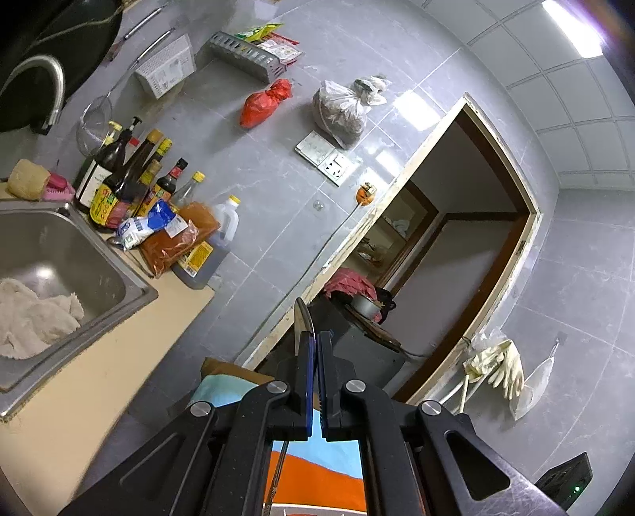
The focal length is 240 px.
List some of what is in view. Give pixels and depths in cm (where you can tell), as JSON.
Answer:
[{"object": "thin metal utensil", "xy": [303, 324]}, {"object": "sink", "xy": [119, 274], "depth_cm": 36.7}, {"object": "striped cloth", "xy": [318, 476], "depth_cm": 27.6}]

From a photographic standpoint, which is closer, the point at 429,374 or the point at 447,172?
the point at 429,374

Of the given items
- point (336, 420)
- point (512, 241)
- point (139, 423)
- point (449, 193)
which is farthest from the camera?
point (449, 193)

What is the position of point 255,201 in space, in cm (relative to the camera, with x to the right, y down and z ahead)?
(-16.3, -20.9, 64.7)

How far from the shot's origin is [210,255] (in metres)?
0.56

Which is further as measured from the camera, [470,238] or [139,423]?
[470,238]

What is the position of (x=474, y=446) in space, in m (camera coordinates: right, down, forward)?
(0.047, 0.050, 0.046)

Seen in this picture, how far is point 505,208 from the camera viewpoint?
126.3 cm

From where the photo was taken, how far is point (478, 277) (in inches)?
49.17

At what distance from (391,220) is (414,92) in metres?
1.48

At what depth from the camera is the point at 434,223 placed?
2025 mm

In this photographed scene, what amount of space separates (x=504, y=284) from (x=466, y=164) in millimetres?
922

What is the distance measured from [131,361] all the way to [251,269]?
18.23 inches

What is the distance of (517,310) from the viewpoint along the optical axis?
0.85 m

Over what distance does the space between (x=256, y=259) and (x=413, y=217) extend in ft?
6.21

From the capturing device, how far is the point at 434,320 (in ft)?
4.53

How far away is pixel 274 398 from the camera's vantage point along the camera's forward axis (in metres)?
0.07

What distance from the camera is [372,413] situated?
65mm
